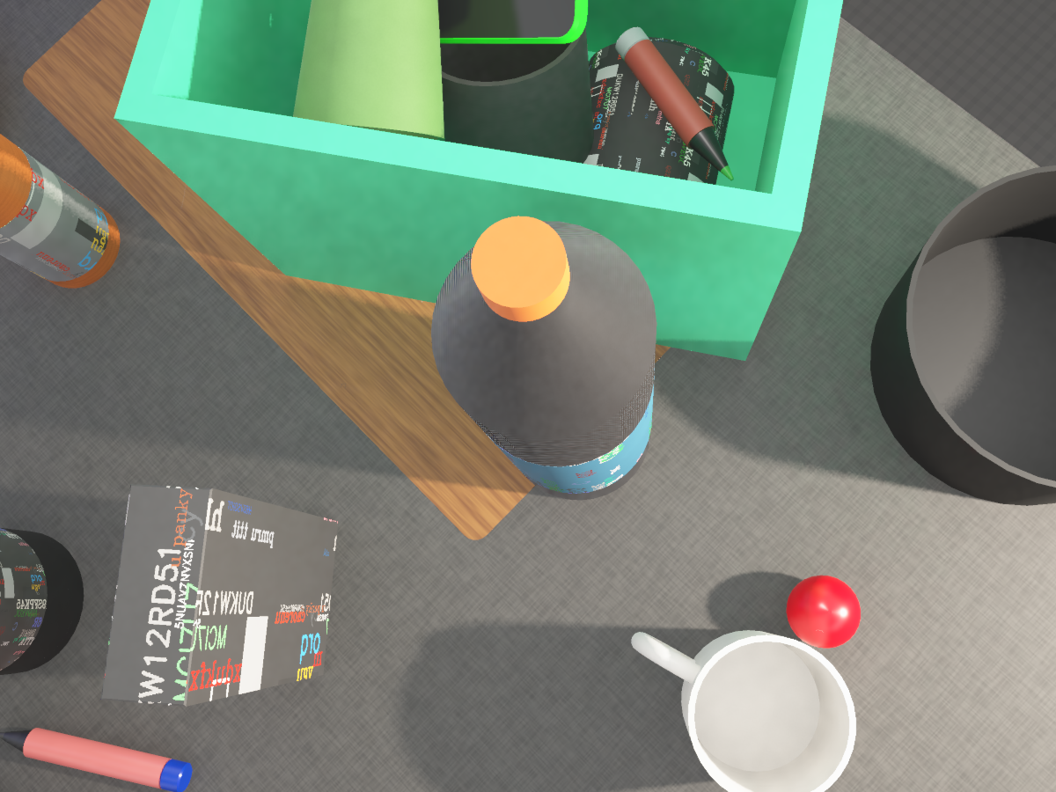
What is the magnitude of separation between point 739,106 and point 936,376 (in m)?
0.209

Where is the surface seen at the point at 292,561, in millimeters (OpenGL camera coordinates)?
(-127, -90, -544)

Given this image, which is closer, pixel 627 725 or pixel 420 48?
pixel 420 48

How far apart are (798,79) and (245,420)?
39.8 centimetres

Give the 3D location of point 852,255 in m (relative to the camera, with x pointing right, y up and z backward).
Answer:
(0.200, 0.086, -0.620)

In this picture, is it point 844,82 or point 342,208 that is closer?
point 342,208

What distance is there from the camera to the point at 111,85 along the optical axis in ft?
2.303

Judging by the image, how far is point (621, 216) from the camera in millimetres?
426

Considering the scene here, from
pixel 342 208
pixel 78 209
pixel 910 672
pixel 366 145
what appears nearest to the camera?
pixel 366 145

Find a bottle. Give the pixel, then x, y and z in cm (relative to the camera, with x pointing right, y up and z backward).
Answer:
(552, 353), at (0.8, 1.5, -34.6)

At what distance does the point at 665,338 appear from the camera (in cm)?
60.4

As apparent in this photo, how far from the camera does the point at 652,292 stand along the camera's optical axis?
521 mm

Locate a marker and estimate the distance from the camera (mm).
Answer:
[671, 97], 536 mm

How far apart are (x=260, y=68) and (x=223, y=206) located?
0.251 feet

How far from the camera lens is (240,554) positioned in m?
0.474

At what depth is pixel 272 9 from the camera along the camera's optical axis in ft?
1.773

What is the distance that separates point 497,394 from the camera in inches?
14.47

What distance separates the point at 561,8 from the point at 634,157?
0.126m

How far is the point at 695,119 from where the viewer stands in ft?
1.742
